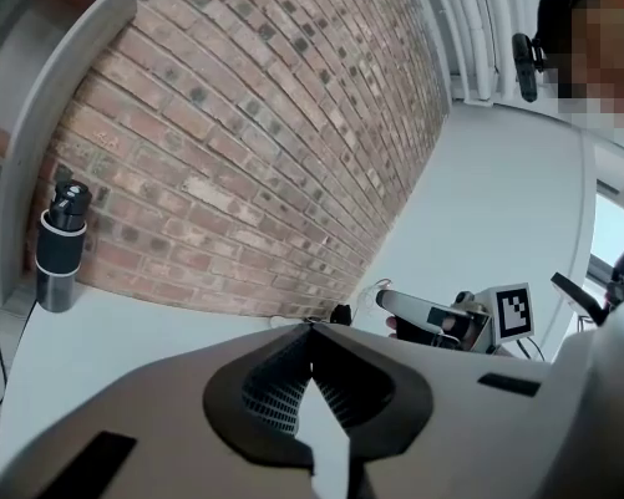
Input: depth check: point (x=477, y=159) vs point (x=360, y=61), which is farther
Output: Point (x=477, y=159)
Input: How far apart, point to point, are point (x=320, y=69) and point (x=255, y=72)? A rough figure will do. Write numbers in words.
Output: Two hundred eleven millimetres
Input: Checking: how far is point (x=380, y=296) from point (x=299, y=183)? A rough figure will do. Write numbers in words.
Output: Four hundred fifty-five millimetres
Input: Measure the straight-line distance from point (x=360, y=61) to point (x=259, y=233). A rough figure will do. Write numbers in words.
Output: Six hundred ninety-six millimetres
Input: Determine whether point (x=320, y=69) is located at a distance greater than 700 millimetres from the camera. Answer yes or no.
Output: No
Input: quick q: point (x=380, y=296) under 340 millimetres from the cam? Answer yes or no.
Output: Yes
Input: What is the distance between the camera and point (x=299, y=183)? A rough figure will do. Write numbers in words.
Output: Five hundred sixty-six millimetres
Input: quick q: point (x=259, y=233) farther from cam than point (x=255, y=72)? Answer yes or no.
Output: Yes
